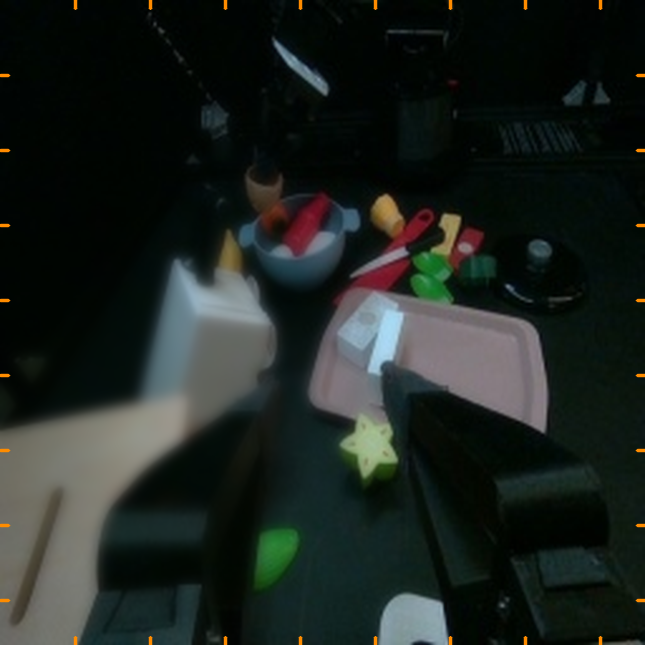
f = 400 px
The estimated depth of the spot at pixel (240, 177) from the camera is eight hundred four millimetres.
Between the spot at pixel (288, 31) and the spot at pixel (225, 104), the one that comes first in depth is the spot at pixel (288, 31).
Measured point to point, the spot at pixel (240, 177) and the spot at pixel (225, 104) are one hundred ninety-four millimetres apart.
